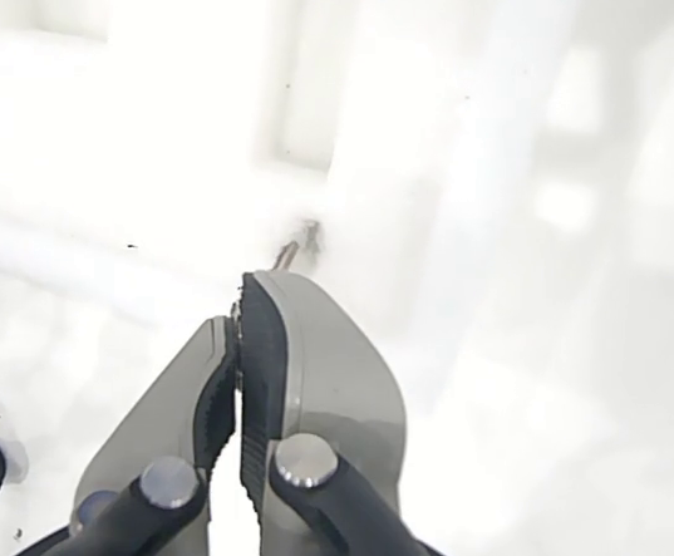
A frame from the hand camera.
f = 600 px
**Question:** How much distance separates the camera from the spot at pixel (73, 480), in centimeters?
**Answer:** 28.6

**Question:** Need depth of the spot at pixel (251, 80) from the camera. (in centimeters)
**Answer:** 16.2

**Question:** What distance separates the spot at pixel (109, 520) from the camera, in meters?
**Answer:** 0.073

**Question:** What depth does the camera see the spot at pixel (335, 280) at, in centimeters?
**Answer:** 17.0

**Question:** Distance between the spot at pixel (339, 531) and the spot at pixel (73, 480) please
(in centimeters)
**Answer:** 26.0

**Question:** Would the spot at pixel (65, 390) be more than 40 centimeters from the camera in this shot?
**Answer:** no

